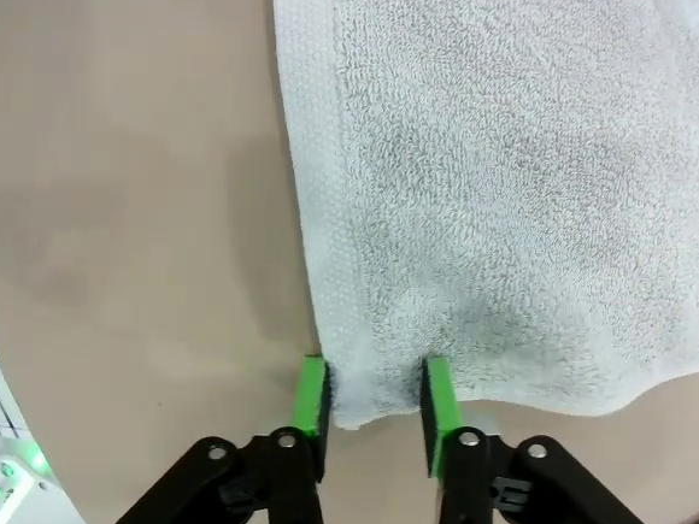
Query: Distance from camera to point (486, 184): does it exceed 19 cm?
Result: No.
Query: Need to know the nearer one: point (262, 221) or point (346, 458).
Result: Point (262, 221).
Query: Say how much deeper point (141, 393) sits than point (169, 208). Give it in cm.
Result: Approximately 2.4 cm.
